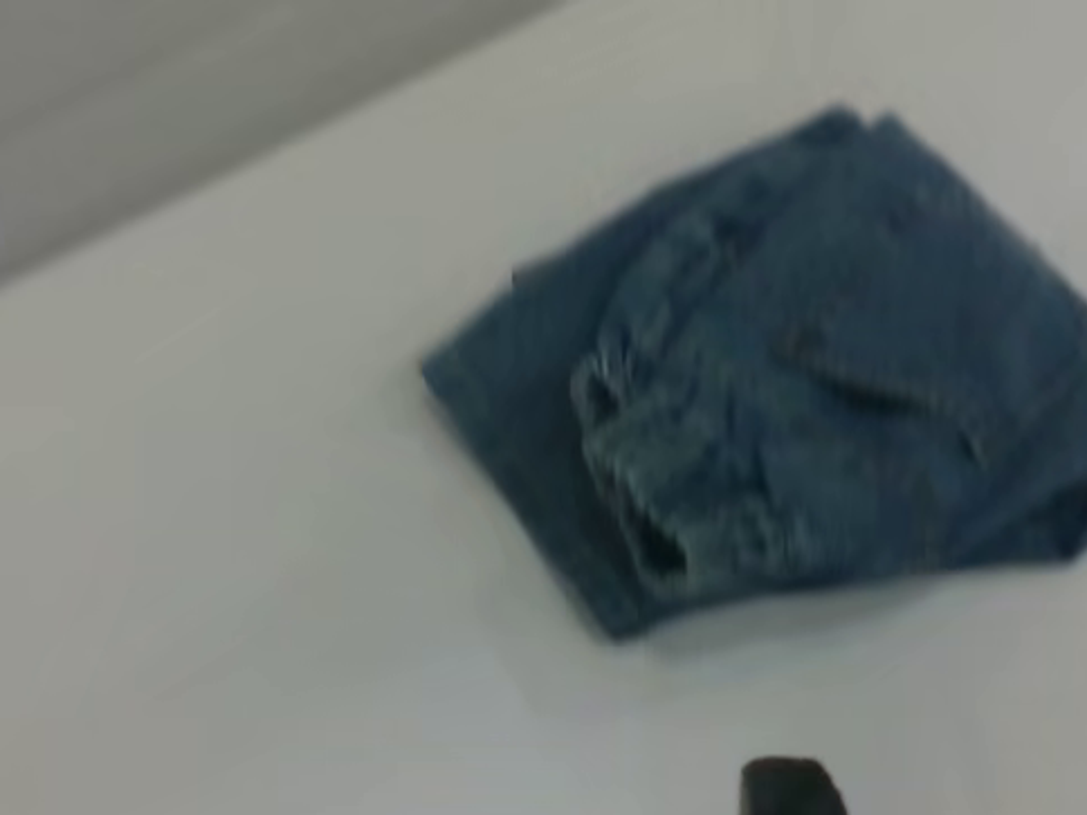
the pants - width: 25.7 cm
